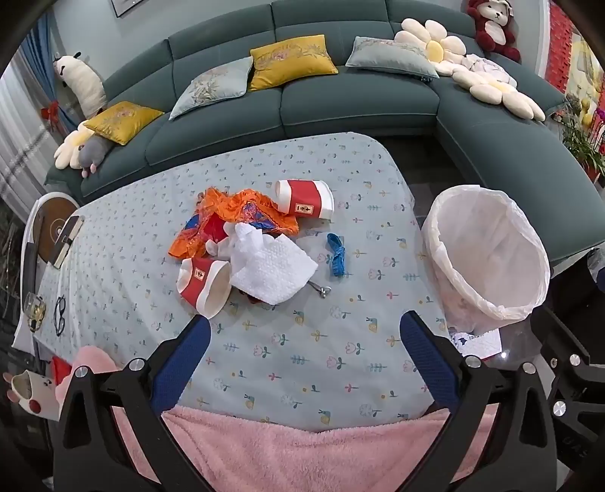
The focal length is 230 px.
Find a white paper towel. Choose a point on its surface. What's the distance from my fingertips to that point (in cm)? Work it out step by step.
Where the fingertips would meet: pixel (302, 307), depth ≈ 13.1 cm
White paper towel: pixel (270, 267), depth ≈ 27.6 cm
Forward = object depth - fingertip depth = 27.6 - 13.1 = 14.5 cm
Right of the fingertips ≈ -3.9 cm
Down from the fingertips ≈ -0.9 cm
Total distance = √(forward² + right² + down²) = √(14.5² + (-3.9)² + (-0.9)²) = 15.0 cm
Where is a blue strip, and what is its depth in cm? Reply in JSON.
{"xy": [336, 253], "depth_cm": 33.1}
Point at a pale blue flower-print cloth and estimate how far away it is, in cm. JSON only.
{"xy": [302, 364], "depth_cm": 26.8}
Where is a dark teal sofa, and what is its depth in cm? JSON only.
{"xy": [340, 103], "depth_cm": 79.6}
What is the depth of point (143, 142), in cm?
92.8
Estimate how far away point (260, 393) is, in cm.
25.3
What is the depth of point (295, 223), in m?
0.368
